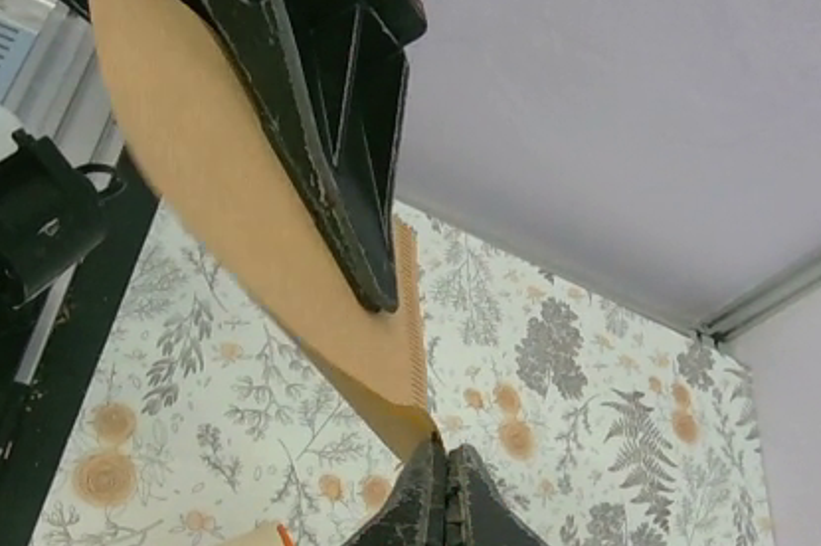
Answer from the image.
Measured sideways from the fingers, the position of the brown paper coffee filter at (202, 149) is 0.049 m left.
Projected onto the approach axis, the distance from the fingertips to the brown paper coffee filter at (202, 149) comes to 0.056 m.
